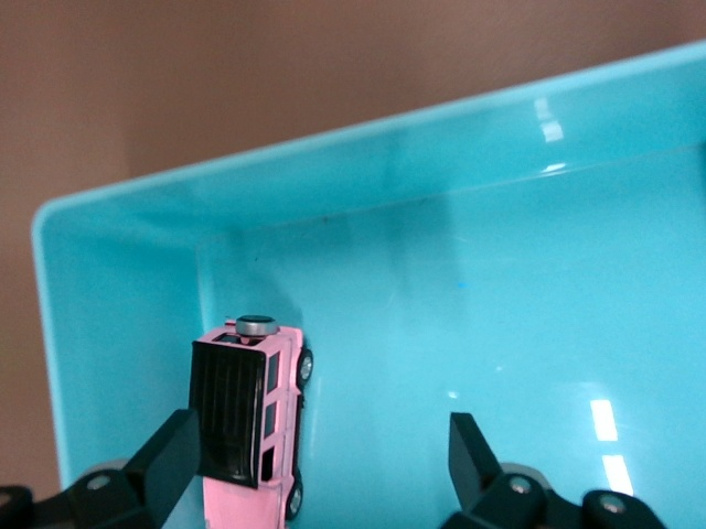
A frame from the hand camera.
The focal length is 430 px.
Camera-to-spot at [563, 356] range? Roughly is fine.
Estimated at 0.21 m.
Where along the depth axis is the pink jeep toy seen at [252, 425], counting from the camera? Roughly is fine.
Depth: 0.20 m.
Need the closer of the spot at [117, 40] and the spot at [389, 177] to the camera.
Should be the spot at [389, 177].
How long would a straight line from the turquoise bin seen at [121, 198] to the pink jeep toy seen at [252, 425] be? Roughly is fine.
Approximately 0.12 m.
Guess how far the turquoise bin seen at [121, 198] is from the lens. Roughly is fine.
Roughly 0.19 m from the viewpoint.
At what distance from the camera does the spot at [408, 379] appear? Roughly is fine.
0.23 m.
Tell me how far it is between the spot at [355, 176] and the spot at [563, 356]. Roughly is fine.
Somewhere around 0.13 m.
